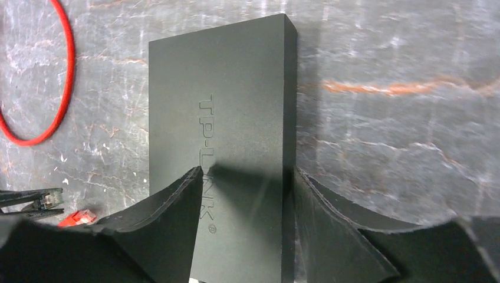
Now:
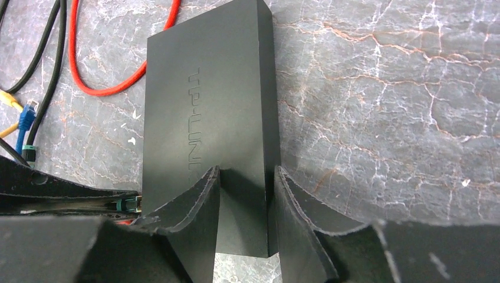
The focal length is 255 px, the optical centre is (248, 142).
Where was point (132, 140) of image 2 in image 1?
[66, 180]
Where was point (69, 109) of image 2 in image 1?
[7, 160]
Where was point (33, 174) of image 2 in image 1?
moved
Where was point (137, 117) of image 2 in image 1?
[64, 160]
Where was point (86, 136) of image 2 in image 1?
[28, 182]
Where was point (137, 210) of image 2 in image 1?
hidden
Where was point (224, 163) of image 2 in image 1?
moved
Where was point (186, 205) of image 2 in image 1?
on the gripper
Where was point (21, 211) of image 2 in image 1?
out of view
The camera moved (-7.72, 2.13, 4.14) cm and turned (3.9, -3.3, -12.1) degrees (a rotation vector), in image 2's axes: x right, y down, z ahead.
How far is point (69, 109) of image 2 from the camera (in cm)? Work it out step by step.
Match in image 1: (7, 160)
Lens distortion: small
Corrected for the turn = (7, 160) rotated by (-3.9, 3.3, 12.1) degrees = (33, 129)
Disparity in x = 33 - 69 = -36 px
Pixels from centre = 33 - 248 = -215 px
Depth = (focal length * move right - pixels from centre * move ahead) / disparity = (255 * (-7.72) - (-215) * 4.14) / (-36) = (-1968.6 - (-890.1)) / (-36) = -1078.5 / (-36) = 30.0 cm
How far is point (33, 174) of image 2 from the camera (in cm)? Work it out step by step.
Match in image 1: it moved, so can't triangulate
Estimated depth ≈ 14.7 cm
